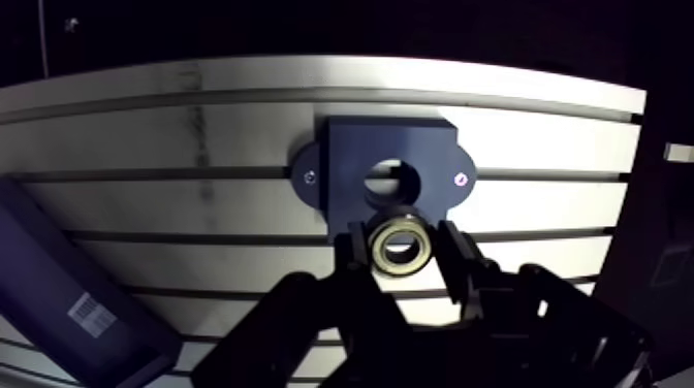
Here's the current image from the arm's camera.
The point at 532,203 lies at roughly 27 cm from the camera.
The dark blue housing at 341,156 lies at roughly 22 cm from the camera.
The point at 663,198 lies at roughly 137 cm from the camera.
The round bore at 391,182 lies at roughly 26 cm from the camera.
The point at 269,54 lies at roughly 22 cm from the camera.
The point at 547,170 lies at roughly 26 cm from the camera.
The round bore at 391,182 and the dark blue housing at 341,156 are 5 cm apart.
The distance from the point at 663,198 to the point at 547,101 is 179 cm.
